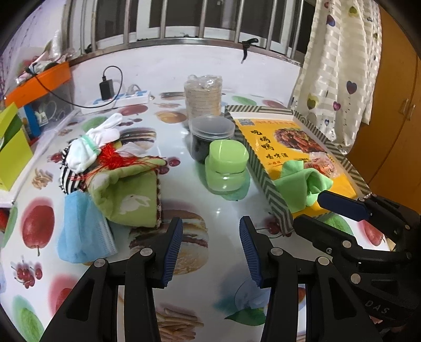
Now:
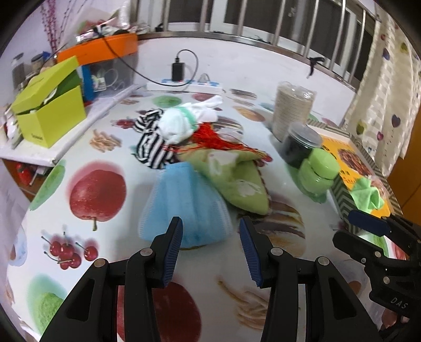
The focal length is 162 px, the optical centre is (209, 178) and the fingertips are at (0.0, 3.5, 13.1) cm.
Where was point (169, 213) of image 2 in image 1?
[65, 237]
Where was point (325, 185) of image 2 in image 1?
[236, 180]
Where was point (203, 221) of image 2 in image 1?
[86, 241]
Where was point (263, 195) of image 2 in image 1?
[151, 207]
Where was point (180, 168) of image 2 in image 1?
[72, 197]
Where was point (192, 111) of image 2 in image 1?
[92, 137]
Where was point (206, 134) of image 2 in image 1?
[107, 155]
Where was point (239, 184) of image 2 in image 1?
[126, 200]
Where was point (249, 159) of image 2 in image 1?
[133, 173]
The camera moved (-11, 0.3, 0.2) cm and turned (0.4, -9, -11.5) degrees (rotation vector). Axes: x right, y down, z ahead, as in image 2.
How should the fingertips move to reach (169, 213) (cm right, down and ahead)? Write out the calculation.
Same point in image 1: (65, 237)
Lens distortion: too large to triangulate
Depth ≈ 13.6 cm
Right of the camera ≈ -3.6 cm
Down from the camera ≈ 3.0 cm
Offset = (right, down, depth) - fingertips = (-3.6, 3.0, 13.6) - (0.0, 3.5, 13.1) = (-3.6, -0.5, 0.5) cm
If I closed now, would that point be between the fingertips? maybe
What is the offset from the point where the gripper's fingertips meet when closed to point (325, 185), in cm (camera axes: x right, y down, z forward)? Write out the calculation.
Same point in image 1: (236, 180)
Lens distortion: too large to triangulate
Depth ≈ 19.4 cm
Right of the camera ≈ 16.9 cm
Down from the camera ≈ 0.9 cm
Offset = (right, down, depth) - fingertips = (16.9, 0.9, 19.4) - (0.0, 3.5, 13.1) = (16.9, -2.6, 6.3) cm
If I closed now, would that point be between the fingertips? no
